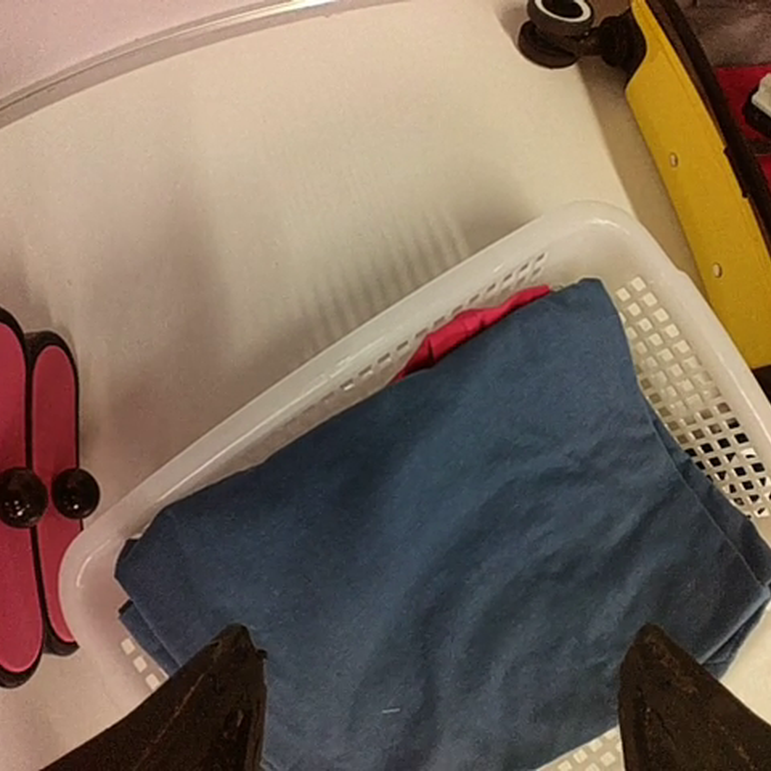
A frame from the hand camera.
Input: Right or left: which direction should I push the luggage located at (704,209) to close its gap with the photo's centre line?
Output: left
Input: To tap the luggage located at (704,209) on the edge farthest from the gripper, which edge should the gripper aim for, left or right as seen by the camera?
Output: right
